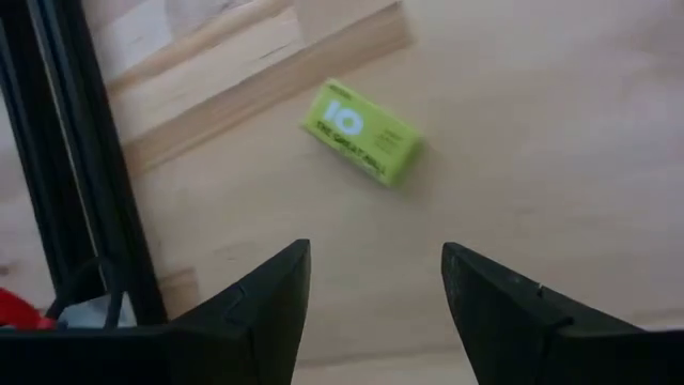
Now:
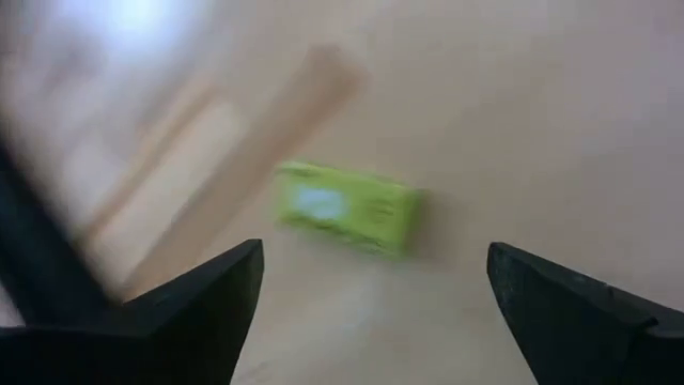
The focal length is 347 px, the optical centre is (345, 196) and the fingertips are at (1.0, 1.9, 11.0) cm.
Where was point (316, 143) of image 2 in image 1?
[361, 74]
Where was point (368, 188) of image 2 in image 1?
[386, 121]
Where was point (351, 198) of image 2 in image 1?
[370, 124]
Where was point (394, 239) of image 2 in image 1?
[392, 167]
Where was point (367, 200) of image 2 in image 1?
[382, 130]
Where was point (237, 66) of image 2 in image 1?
out of view
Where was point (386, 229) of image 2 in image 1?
[388, 157]
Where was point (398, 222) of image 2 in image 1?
[399, 155]
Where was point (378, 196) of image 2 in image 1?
[392, 130]
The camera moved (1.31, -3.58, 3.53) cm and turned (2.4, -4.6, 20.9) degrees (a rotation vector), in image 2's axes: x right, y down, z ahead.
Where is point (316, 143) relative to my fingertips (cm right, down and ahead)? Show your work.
Same point in image 1: (361, 74)
Lens distortion: small
With the camera's turn undone = (361, 74) rotated by (-2.4, 4.6, -20.9) degrees = (346, 87)
Parallax in y = 87 - 143 = -56 px
Pixels from centre = 87 - 196 = -109 px
Depth = (focal length · move down - pixels from centre · move ahead) / parallax = (347 · (-3.58) - (-109) · 3.53) / (-56) = (-1242.26 - (-384.77)) / (-56) = -857.49 / (-56) = 15.3 cm
Right of the camera = (x - centre x) · depth / focal length = (316 - 345) · 15.3 / 347 = -1.3 cm
Down from the camera = (y - centre y) · depth / focal length = (143 - 196) · 15.3 / 347 = -2.3 cm
Offset = (right, down, depth) - fingertips = (-1.3, -2.3, 15.3) - (1.0, 1.9, 11.0) = (-2.3, -4.2, 4.3) cm
If I closed now, would that point be between the fingertips? no
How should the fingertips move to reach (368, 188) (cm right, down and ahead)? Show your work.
Same point in image 1: (386, 121)
Lens distortion: small
With the camera's turn undone = (386, 121) rotated by (-2.4, 4.6, -20.9) degrees = (386, 120)
Parallax in y = 120 - 188 = -68 px
Pixels from centre = 120 - 196 = -76 px
Depth = (focal length · move down - pixels from centre · move ahead) / parallax = (347 · (-3.58) - (-76) · 3.53) / (-68) = (-1242.26 - (-268.28)) / (-68) = -973.98 / (-68) = 14.3 cm
Right of the camera = (x - centre x) · depth / focal length = (368 - 345) · 14.3 / 347 = 0.9 cm
Down from the camera = (y - centre y) · depth / focal length = (188 - 196) · 14.3 / 347 = -0.3 cm
Offset = (right, down, depth) - fingertips = (0.9, -0.3, 14.3) - (1.0, 1.9, 11.0) = (-0.1, -2.2, 3.3) cm
If I closed now, would that point be between the fingertips? no
